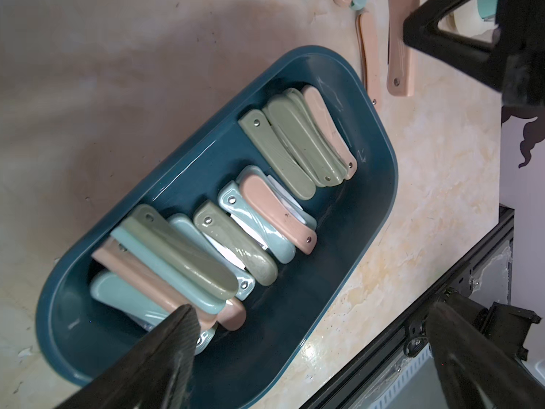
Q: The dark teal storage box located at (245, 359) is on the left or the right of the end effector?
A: Left
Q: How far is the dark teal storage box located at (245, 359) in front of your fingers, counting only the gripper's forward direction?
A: 0.059 meters
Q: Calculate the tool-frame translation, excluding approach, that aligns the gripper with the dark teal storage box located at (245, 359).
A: Left: 0.053 meters, down: 0.128 meters
